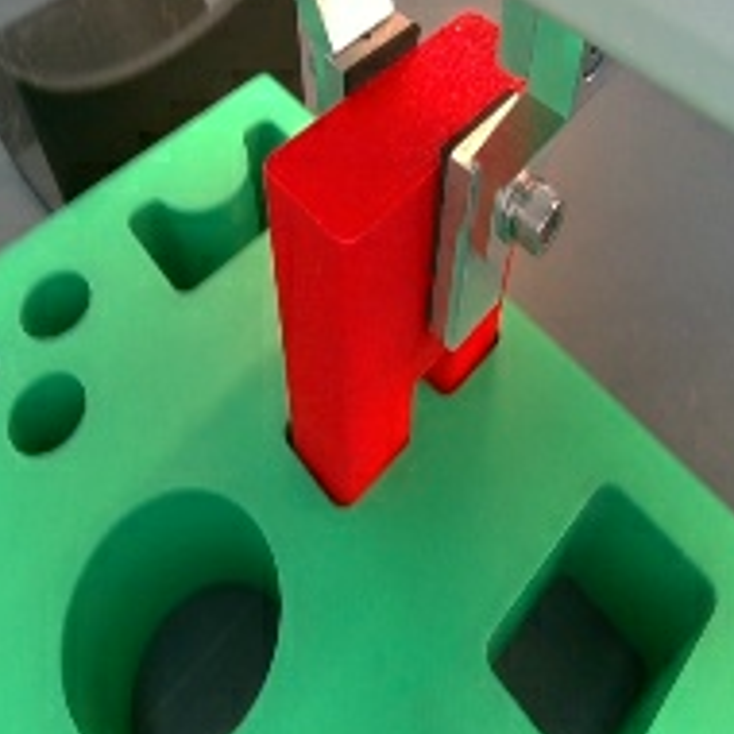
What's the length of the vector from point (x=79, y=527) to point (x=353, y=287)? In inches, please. 3.7 in
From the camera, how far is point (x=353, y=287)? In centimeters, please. 11.5 cm
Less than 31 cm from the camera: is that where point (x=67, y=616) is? Yep
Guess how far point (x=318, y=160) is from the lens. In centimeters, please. 11.7 cm
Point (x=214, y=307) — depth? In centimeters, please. 19.0 cm
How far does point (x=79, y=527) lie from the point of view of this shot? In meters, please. 0.157 m
